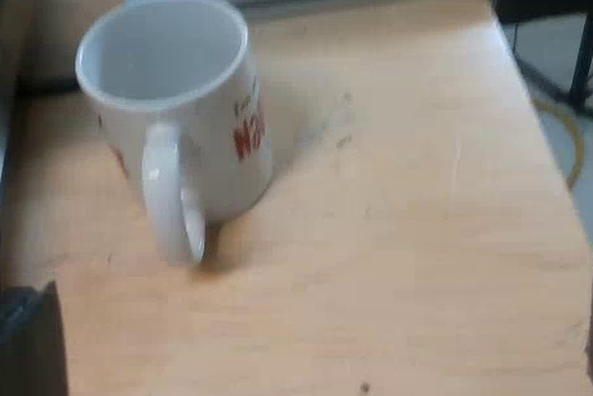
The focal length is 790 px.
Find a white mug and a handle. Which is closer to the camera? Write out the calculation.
White mug: at (166, 69), depth ≈ 41.6 cm
Handle: at (175, 212), depth ≈ 34.0 cm
Compare the depths: 34.0 < 41.6
Closer: handle
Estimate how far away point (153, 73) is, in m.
0.414
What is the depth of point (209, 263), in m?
0.393
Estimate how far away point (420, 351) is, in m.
0.350
